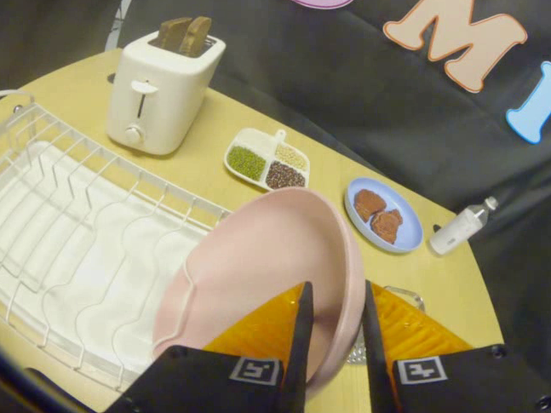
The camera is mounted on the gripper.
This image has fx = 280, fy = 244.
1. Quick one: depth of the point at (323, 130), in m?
0.803 m
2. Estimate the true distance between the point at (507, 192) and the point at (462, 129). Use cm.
35.3 cm
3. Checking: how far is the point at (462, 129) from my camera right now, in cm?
67.2 cm
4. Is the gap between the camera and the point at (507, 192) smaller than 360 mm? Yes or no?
no
